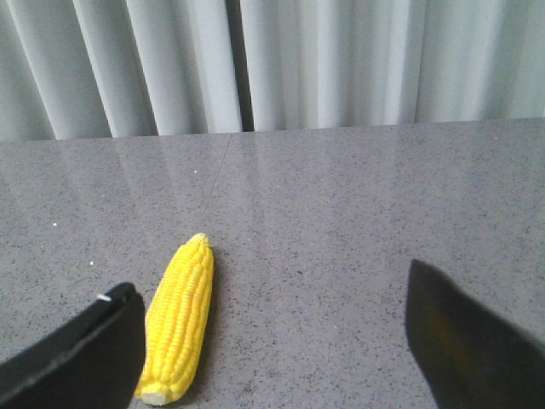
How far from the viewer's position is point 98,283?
437 mm

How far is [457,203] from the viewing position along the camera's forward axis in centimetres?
51.1

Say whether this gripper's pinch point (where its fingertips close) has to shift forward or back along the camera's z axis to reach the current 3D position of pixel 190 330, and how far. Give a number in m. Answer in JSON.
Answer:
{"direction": "forward", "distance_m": 0.213}

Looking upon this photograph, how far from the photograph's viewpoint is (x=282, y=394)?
1.046ft

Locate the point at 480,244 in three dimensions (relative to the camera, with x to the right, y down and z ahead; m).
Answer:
(0.222, 0.052, 0.445)

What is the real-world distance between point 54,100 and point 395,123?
0.591 metres

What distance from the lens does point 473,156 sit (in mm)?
605

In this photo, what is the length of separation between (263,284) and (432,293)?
33.0 centimetres

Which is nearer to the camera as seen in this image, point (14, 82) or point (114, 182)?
point (114, 182)

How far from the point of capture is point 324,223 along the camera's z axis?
1.631ft

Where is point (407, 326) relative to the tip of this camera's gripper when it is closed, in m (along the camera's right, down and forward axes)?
(0.036, 0.005, 0.002)

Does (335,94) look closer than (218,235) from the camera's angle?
No

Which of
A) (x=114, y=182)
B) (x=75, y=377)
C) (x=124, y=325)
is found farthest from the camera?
(x=114, y=182)

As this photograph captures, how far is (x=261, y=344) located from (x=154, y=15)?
1.744 ft

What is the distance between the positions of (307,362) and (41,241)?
35.8 cm

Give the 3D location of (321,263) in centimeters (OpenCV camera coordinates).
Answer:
(5.4, 7.2, 43.9)

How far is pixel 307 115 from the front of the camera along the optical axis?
73.3cm

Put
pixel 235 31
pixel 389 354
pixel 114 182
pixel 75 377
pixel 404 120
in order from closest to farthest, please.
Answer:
pixel 75 377
pixel 389 354
pixel 114 182
pixel 235 31
pixel 404 120

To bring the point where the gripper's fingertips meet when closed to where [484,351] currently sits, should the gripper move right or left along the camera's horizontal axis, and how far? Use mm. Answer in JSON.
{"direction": "right", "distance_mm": 37}

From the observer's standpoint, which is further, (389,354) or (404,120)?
(404,120)

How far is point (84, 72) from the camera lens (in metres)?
0.728

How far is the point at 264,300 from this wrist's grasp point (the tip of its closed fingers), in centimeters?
29.3

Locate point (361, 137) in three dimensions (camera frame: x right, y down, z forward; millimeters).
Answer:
(150, -93, 687)

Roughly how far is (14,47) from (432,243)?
0.720 m

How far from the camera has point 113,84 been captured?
715mm

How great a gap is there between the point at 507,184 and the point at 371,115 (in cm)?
26.0

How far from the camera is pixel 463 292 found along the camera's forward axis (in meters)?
0.100
